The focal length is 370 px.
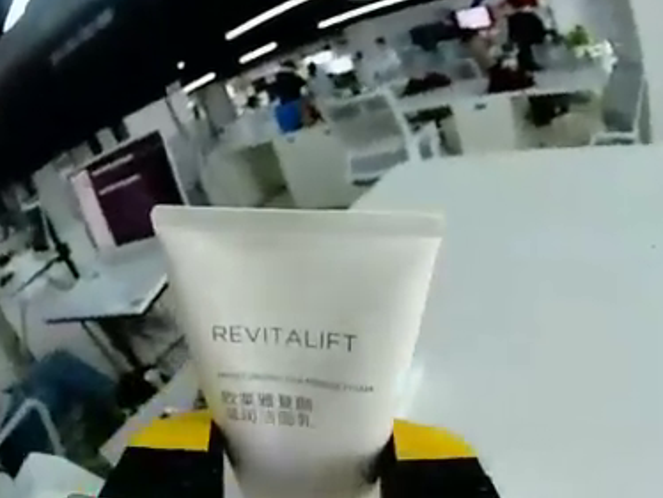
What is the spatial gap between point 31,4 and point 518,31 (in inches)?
154.45

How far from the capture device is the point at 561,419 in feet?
0.999

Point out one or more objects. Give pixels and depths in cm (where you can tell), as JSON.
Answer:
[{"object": "white table", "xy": [635, 318]}, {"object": "white REVITALIFT tube", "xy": [298, 318], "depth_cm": 7.6}]

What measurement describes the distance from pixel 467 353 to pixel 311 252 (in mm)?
427

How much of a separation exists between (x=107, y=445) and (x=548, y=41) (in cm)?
428.9

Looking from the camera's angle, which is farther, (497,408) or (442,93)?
(442,93)

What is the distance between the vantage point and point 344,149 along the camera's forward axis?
7.127 ft

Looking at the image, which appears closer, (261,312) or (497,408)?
(261,312)

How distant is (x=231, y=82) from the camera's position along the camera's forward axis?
4.214m

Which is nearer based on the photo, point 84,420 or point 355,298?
point 355,298

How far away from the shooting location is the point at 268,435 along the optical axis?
85 millimetres

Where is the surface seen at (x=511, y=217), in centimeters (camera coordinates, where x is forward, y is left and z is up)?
(70.2, -36.7, 6.4)

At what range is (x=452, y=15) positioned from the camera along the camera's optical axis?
353.1 centimetres

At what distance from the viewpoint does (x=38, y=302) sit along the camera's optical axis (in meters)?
1.251

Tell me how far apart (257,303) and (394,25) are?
14.866 ft

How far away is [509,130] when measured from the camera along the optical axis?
2098 millimetres

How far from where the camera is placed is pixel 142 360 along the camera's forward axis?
5.743 feet

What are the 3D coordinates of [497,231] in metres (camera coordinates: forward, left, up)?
(0.673, -0.319, 0.033)
